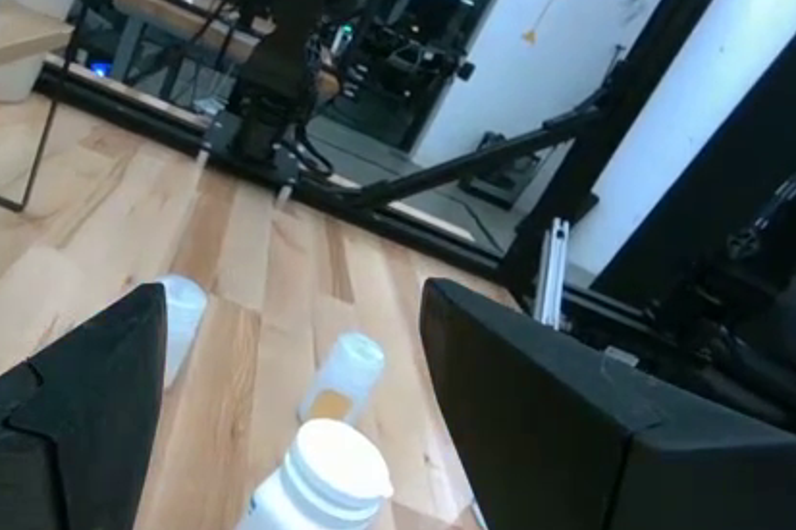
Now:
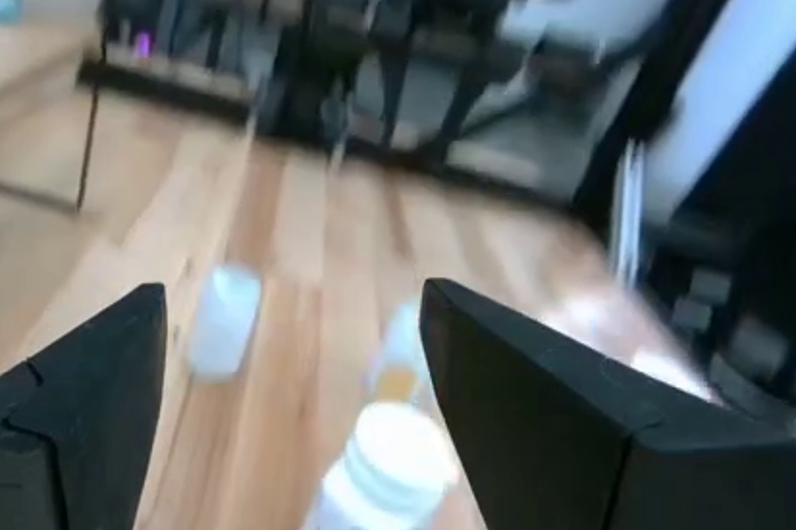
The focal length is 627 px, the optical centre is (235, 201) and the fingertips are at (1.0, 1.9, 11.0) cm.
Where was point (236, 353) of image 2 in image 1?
[174, 364]
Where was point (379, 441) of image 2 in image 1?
[320, 455]
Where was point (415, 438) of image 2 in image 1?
[357, 451]
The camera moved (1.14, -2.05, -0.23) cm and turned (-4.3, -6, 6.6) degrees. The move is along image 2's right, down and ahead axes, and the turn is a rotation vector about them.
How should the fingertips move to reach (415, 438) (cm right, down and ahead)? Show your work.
Match in image 1: (357, 451)
Lens distortion: small
With the camera's turn undone = (357, 451) rotated by (4.3, 6, -6.6) degrees = (448, 385)
Parallax in y = 385 - 438 = -53 px
Pixels from centre = 385 - 201 = 184 px
Depth = (focal length × move down - pixels from centre × move ahead) / parallax = (627 × (-2.05) - 184 × (-0.23)) / (-53) = (-1285.35 - (-42.32)) / (-53) = -1243.03 / (-53) = 23.5 cm
Right of the camera = (x - centre x) × depth / focal length = (415 - 235) × 23.5 / 627 = 6.7 cm
Down from the camera = (y - centre y) × depth / focal length = (438 - 201) × 23.5 / 627 = 8.9 cm
Offset = (right, down, depth) - fingertips = (6.7, 8.9, 23.5) - (1.0, 1.9, 11.0) = (5.7, 7.0, 12.5) cm
Is that point where the fingertips would close? no
